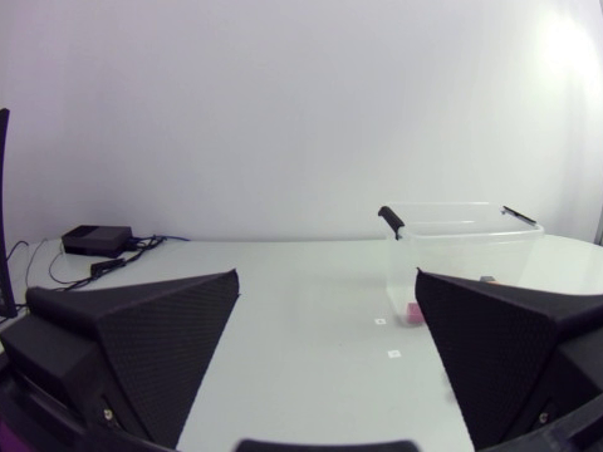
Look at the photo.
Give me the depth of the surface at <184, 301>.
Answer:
7.6 cm.
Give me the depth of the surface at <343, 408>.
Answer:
30.3 cm.
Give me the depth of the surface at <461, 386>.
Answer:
7.1 cm.
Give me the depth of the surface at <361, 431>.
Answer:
26.7 cm.
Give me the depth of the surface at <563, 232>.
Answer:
84.1 cm.
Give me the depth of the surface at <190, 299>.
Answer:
7.9 cm.
